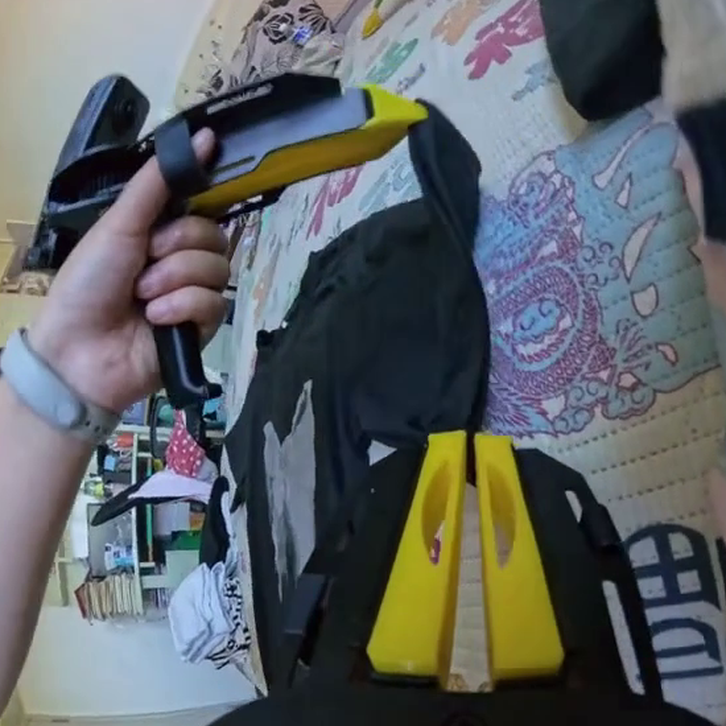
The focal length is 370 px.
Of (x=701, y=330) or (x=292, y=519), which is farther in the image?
(x=292, y=519)

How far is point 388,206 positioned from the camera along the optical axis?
1.101 ft

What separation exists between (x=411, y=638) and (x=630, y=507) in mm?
107

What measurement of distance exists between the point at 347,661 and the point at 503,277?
189 mm

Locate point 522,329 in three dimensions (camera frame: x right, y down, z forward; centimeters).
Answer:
(7.7, -1.9, 17.3)

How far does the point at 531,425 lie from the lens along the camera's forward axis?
0.510 ft

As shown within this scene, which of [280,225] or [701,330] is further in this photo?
[280,225]

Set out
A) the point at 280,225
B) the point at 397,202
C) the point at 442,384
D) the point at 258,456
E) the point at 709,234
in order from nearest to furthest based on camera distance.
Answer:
the point at 709,234, the point at 442,384, the point at 397,202, the point at 258,456, the point at 280,225

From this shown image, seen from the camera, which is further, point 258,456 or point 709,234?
point 258,456

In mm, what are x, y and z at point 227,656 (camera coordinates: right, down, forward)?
(-365, 639, 677)

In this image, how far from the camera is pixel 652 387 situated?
4.34 inches

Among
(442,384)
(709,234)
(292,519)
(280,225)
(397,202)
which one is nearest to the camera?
(709,234)

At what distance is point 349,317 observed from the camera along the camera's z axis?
335mm

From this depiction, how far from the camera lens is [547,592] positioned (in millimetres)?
55

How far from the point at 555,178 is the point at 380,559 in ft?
0.67

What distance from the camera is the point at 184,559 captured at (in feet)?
6.87

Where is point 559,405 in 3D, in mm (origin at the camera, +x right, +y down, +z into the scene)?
(84, 17, 145)

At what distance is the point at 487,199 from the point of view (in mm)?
218

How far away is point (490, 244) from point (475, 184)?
44 mm

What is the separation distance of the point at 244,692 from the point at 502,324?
342.9 cm

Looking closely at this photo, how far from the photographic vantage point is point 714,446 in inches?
3.35

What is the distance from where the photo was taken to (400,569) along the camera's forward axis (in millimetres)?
68

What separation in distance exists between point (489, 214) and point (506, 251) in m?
0.04
